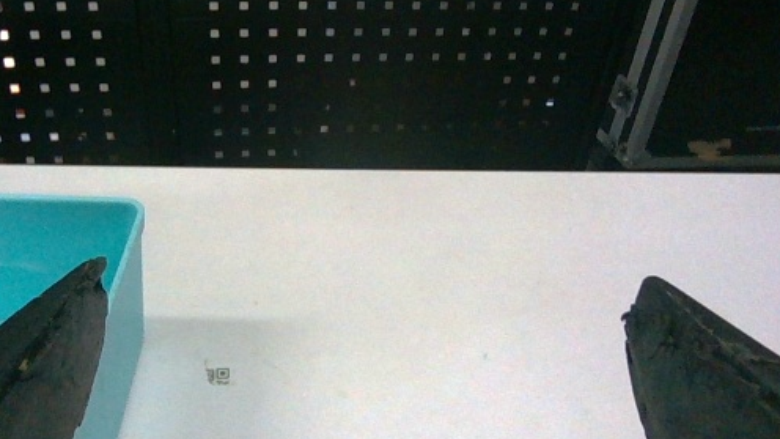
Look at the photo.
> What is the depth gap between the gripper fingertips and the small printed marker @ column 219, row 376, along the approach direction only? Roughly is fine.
19 cm.
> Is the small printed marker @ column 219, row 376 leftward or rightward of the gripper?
Left.
